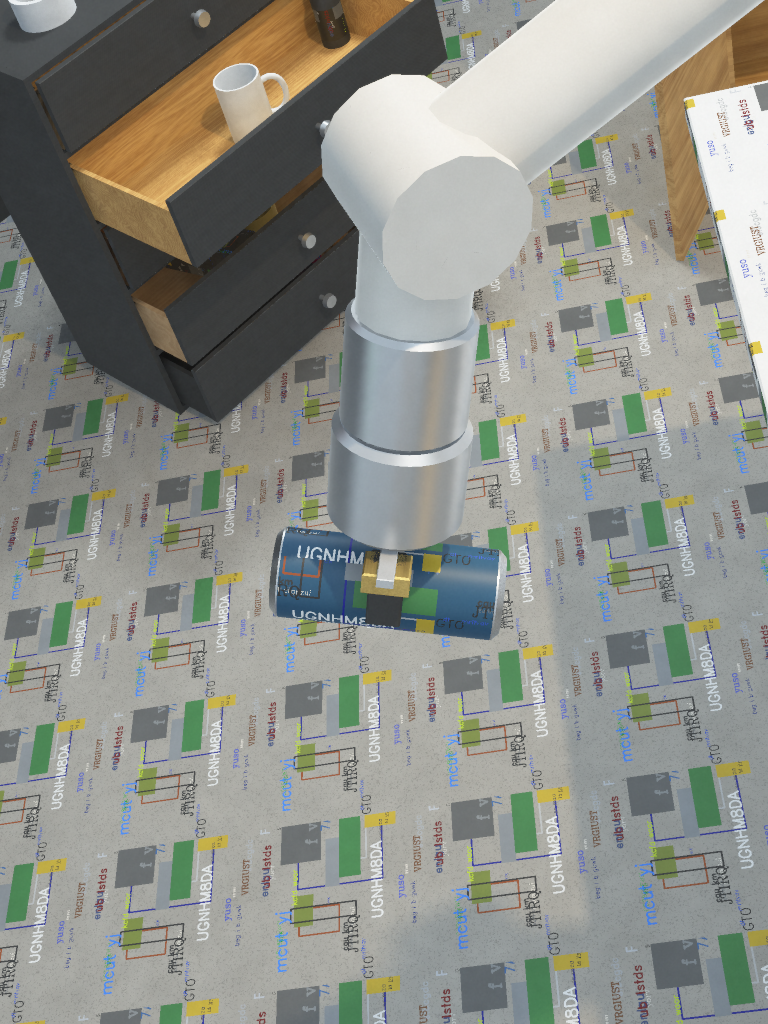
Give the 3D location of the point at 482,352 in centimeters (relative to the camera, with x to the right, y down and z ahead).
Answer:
(17.3, -28.0, 271.4)

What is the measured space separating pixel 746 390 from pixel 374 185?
6.163ft

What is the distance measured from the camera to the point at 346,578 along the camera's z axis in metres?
0.878

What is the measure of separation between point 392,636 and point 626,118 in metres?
1.295

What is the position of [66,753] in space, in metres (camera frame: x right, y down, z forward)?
(-0.481, 0.366, 2.343)

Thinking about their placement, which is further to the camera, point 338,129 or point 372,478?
point 372,478

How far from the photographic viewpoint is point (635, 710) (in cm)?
215.6

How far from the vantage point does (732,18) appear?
0.718 m

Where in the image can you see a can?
(432, 603)

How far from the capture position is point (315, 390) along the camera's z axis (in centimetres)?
275.1

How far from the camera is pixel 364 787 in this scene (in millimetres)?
2177

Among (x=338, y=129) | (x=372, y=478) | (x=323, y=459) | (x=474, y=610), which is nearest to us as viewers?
(x=338, y=129)

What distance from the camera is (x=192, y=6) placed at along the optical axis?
243.5 cm

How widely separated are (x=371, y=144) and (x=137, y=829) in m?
1.653

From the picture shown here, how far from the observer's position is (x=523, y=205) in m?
0.734

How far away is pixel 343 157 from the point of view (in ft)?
2.463

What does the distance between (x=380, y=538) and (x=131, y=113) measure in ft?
6.014

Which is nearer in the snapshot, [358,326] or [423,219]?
[423,219]
